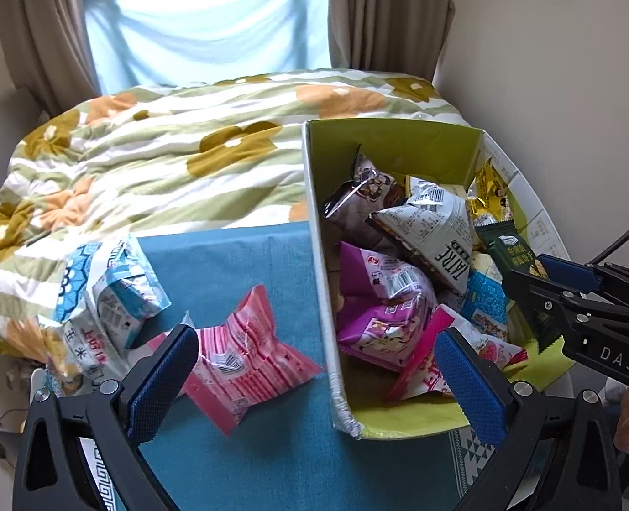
nearer item, the blue-and-white packets at (108,294) vs the bed at (158,152) - the blue-and-white packets
deeper object, the point at (383,34) vs the bench at (272,471) - the point at (383,34)
the point at (316,133) depth from viewpoint - 292 millimetres
the bed at (158,152)–the blue-and-white packets at (108,294) distance - 674 millimetres
the point at (466,372) depth (from camera) - 82 millimetres
